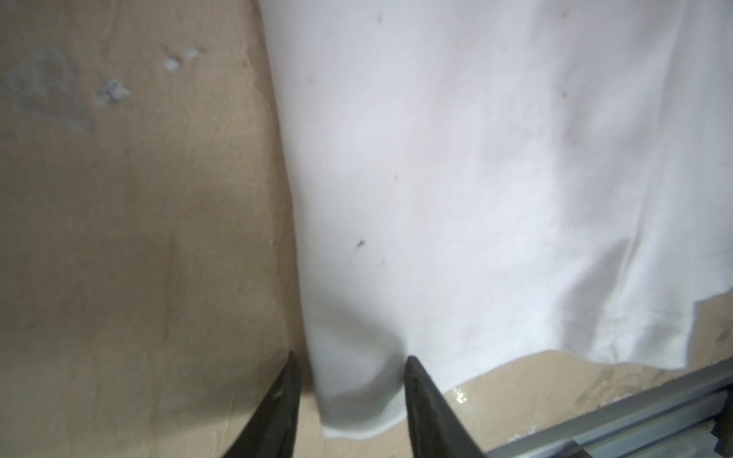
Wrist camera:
The real-world distance between the spot at pixel (355, 103) and the spot at pixel (422, 302) is approximately 6.7cm.
The spot at pixel (550, 255) lies at roughly 9.8cm from the camera.
From the viewpoint of this photo, the spot at pixel (541, 253) is 9.7cm away.
In this photo, of the spot at pixel (355, 103) and the spot at pixel (422, 302), the one closer to the camera is the spot at pixel (355, 103).
The distance separating the spot at pixel (420, 438) and the spot at pixel (439, 224) is roughly 6.1cm.
The camera's distance to the spot at pixel (439, 224) comes out to 8.6cm.
